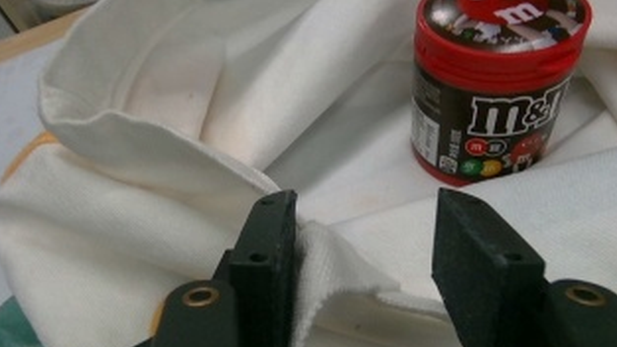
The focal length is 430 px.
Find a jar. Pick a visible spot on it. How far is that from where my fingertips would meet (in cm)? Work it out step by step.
Where the fingertips would meet: at (362, 225), depth ~ 11.2 cm
Jar: at (499, 73), depth ~ 15.1 cm
Forward = object depth - fingertip depth = 15.1 - 11.2 = 3.9 cm
Right of the fingertips ~ 5.3 cm
Down from the fingertips ~ -5.2 cm
Straight-line distance = sqrt(forward**2 + right**2 + down**2) = sqrt(3.9**2 + 5.3**2 + (-5.2)**2) = 8.4 cm
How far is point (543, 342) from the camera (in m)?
0.070
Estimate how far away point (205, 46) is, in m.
0.192
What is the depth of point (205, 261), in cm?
12.9
